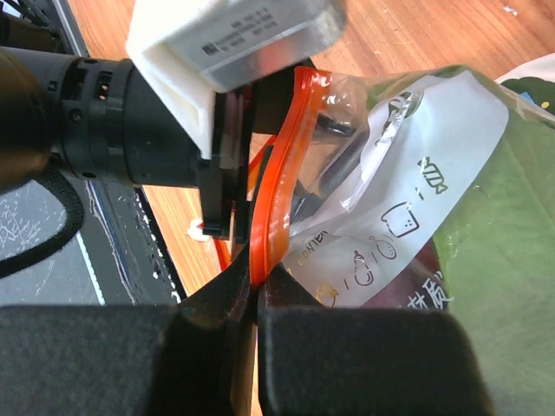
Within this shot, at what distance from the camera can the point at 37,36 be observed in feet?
1.37

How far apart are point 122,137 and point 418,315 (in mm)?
136

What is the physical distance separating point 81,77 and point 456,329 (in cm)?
15.6

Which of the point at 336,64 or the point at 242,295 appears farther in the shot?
the point at 336,64

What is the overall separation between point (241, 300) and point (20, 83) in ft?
0.33

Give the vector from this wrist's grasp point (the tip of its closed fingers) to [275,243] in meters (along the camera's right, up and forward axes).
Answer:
(0.007, 0.007, -0.042)

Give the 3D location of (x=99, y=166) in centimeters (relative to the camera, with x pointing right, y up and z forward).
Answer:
(-7.6, 1.7, 14.5)

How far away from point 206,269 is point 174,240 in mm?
51

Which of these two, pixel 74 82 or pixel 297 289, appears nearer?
pixel 297 289

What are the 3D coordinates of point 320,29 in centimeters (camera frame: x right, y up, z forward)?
(1.2, 4.5, 8.5)

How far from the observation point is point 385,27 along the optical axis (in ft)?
0.83

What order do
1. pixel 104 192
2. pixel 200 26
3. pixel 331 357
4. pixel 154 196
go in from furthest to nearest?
pixel 104 192 → pixel 154 196 → pixel 200 26 → pixel 331 357

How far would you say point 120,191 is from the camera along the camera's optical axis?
1.319 ft

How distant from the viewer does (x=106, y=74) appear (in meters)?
0.14

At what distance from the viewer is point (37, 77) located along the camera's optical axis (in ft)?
0.42

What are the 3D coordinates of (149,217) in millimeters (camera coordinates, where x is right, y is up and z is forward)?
(-142, -13, 380)

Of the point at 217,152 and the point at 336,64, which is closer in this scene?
the point at 217,152

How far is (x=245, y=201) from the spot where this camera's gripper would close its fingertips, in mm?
26

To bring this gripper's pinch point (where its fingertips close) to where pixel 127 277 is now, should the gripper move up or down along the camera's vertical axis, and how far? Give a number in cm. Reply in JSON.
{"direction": "down", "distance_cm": 6.5}

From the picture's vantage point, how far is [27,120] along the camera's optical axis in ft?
0.36

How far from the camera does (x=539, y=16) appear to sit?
0.21m

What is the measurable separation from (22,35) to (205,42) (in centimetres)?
45.8

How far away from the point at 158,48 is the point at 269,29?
29 millimetres

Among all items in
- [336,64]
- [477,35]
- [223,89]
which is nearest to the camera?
[223,89]

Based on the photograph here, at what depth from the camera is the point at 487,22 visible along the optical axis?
22.0 cm

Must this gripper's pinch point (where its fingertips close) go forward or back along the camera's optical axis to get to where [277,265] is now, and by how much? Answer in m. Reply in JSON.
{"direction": "back", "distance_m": 0.039}

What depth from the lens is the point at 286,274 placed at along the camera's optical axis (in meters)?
0.10
